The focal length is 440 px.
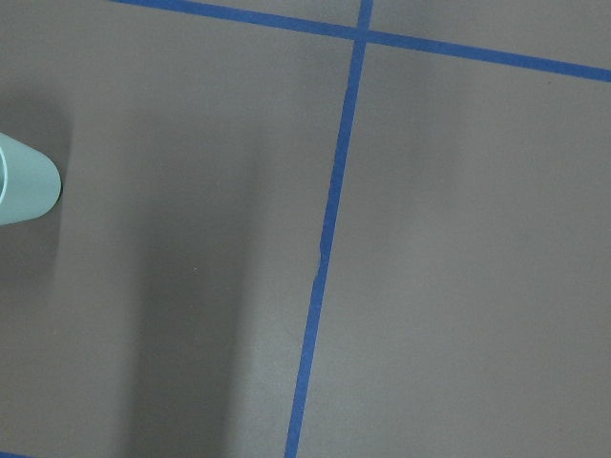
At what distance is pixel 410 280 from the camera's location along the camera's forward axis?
1.212 ft

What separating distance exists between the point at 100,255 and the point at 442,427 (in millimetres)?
322

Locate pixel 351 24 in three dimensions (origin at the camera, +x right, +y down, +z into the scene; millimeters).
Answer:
(38, -169, 367)

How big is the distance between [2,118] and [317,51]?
27.0cm

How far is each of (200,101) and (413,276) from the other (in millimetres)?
231

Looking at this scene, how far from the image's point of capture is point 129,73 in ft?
1.206

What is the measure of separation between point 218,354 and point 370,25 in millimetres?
304

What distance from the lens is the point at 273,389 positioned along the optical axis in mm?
370

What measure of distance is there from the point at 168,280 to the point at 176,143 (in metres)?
0.115

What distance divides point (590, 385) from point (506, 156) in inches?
8.12

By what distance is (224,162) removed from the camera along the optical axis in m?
0.369

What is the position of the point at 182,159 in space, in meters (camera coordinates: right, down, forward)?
(-0.103, -0.057, 0.369)

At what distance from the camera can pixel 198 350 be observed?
0.370 metres

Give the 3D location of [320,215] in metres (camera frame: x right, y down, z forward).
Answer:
(0.012, -0.010, 0.369)

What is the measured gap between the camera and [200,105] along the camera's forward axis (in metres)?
0.368

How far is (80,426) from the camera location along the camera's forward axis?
0.371 metres

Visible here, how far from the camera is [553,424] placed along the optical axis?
14.54 inches

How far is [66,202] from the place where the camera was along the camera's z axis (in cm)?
36.9
